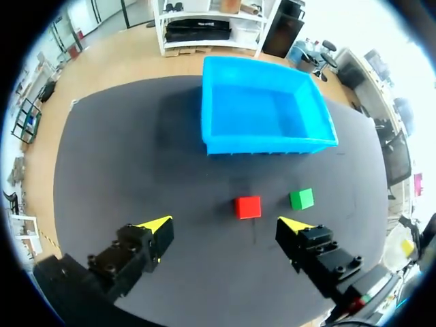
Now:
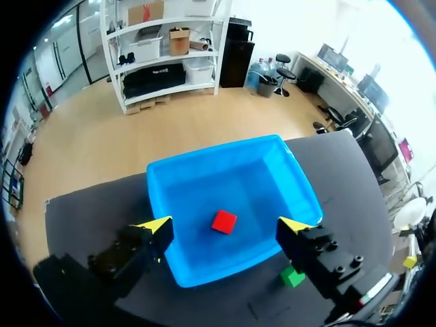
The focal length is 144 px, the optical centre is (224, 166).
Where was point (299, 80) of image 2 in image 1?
[340, 72]
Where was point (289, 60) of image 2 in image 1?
[334, 49]
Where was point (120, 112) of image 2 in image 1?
[158, 53]
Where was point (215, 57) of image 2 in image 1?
[263, 23]
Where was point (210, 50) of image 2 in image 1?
[260, 16]
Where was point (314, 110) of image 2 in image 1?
[347, 103]
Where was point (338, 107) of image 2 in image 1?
[371, 111]
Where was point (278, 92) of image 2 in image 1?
[317, 75]
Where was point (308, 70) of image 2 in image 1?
[351, 66]
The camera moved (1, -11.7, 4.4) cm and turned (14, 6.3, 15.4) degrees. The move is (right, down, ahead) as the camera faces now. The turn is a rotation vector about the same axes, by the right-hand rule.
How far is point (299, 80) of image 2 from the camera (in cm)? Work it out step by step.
In image 1: (340, 72)
Lens distortion: too large to triangulate
Depth by eye ≈ 203.7 cm
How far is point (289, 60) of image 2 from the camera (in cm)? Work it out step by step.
In image 1: (334, 49)
Lens distortion: too large to triangulate
Depth by eye ≈ 153.1 cm
